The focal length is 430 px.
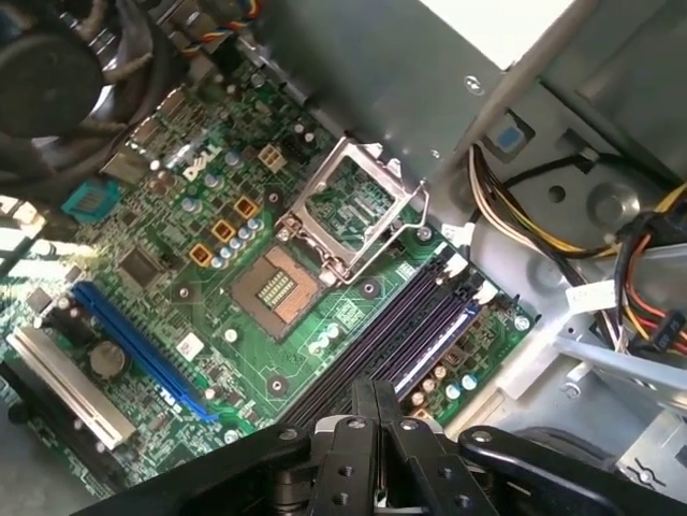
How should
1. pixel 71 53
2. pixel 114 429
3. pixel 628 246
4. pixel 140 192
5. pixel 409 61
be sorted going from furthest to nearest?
pixel 140 192, pixel 114 429, pixel 628 246, pixel 71 53, pixel 409 61

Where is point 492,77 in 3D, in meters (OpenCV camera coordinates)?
(0.036, -0.045, 0.103)

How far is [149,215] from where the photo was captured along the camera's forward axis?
0.815ft

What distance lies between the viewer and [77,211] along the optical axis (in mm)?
230

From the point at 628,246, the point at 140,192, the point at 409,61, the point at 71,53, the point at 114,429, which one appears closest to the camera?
the point at 409,61

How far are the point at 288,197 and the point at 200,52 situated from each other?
0.086m

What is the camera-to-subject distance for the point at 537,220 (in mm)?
244

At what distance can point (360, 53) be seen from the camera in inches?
5.92

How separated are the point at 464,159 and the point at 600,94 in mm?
77

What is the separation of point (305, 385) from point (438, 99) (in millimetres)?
168

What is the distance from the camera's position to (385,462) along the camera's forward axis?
116 millimetres

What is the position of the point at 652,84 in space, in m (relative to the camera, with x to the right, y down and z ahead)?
(0.144, -0.083, 0.196)

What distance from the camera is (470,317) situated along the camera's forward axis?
20.6 centimetres

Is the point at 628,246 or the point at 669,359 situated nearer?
the point at 628,246

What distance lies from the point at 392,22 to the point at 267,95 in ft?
0.478

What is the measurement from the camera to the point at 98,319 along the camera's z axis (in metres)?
0.241

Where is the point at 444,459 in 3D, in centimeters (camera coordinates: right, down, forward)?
(2.3, 4.4, 9.5)

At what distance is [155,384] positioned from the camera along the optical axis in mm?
243

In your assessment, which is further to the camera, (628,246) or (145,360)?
(145,360)

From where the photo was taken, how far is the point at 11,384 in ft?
0.777

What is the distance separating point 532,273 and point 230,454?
8.01 inches

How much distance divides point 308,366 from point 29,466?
0.164 meters

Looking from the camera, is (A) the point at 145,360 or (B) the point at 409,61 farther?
(A) the point at 145,360
